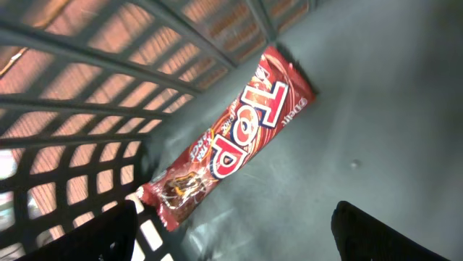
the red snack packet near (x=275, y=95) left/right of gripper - right
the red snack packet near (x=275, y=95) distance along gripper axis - 94 millimetres
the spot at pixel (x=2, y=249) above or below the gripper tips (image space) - below
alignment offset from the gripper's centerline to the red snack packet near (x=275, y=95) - right 31 millimetres, up 20 millimetres
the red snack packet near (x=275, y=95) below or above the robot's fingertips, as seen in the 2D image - above
